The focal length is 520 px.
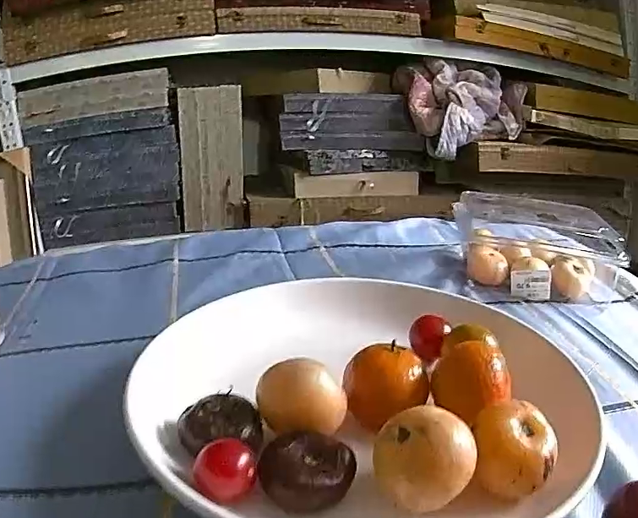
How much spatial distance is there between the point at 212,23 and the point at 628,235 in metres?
1.416

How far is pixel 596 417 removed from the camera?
0.235m

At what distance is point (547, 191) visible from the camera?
1439 millimetres

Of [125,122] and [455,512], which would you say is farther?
[125,122]

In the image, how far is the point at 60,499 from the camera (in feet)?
0.686

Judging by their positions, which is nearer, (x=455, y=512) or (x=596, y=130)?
(x=455, y=512)

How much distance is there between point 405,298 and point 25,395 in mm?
276

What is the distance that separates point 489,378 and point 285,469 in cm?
11.2

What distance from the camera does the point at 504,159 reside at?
133.5cm

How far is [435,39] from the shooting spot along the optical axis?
1.337m

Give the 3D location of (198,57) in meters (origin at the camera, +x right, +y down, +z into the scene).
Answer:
(-0.294, -0.566, 1.336)

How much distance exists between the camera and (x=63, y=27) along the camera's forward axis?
1101 millimetres

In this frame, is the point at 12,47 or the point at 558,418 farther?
the point at 12,47

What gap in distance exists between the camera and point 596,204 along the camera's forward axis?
4.897ft

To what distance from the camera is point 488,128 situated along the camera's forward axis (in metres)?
1.354

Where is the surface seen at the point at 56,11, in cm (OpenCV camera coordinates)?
(-58.6, -66.3, 108.2)

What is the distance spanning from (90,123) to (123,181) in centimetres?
18.0
